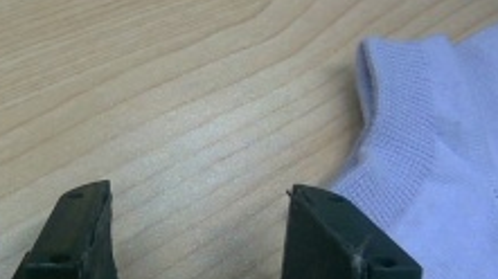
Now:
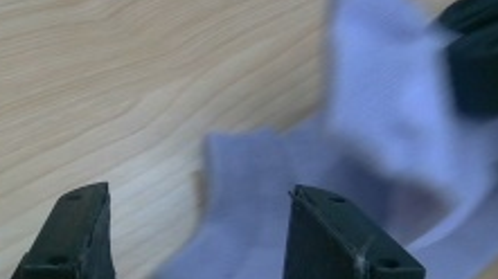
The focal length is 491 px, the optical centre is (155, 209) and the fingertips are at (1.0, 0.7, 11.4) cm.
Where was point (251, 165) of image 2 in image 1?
[419, 79]
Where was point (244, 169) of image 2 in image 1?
[411, 84]
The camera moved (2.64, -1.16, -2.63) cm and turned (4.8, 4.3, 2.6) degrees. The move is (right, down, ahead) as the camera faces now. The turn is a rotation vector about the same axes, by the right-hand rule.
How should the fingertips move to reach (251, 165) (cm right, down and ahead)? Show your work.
Match in image 1: (419, 79)
Lens distortion: small
Corrected for the turn = (419, 79) rotated by (-4.8, -4.3, -2.6) degrees = (364, 116)
Disparity in x = 364 - 251 = 113 px
Pixels from centre = 364 - 155 = 209 px
Depth = (focal length * move right - pixels from centre * move ahead) / disparity = (491 * 2.64 - 209 * (-2.63)) / 113 = (1296.24 - (-549.67)) / 113 = 1845.91 / 113 = 16.3 cm
Right of the camera = (x - centre x) * depth / focal length = (251 - 155) * 16.3 / 491 = 3.2 cm
Down from the camera = (y - centre y) * depth / focal length = (165 - 209) * 16.3 / 491 = -1.5 cm
Offset = (right, down, depth) - fingertips = (3.2, -1.5, 16.3) - (1.0, 0.7, 11.4) = (2.2, -2.2, 4.9) cm
Would the fingertips close on that exact spot? no
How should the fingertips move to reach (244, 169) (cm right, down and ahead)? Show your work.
Match in image 1: (411, 84)
Lens distortion: small
Corrected for the turn = (411, 84) rotated by (-4.8, -4.3, -2.6) degrees = (357, 120)
Disparity in x = 357 - 244 = 113 px
Pixels from centre = 357 - 155 = 202 px
Depth = (focal length * move right - pixels from centre * move ahead) / disparity = (491 * 2.64 - 202 * (-2.63)) / 113 = (1296.24 - (-531.26)) / 113 = 1827.5 / 113 = 16.2 cm
Right of the camera = (x - centre x) * depth / focal length = (244 - 155) * 16.2 / 491 = 2.9 cm
Down from the camera = (y - centre y) * depth / focal length = (169 - 209) * 16.2 / 491 = -1.3 cm
Offset = (right, down, depth) - fingertips = (2.9, -1.3, 16.2) - (1.0, 0.7, 11.4) = (1.9, -2.0, 4.8) cm
Would the fingertips close on that exact spot? no
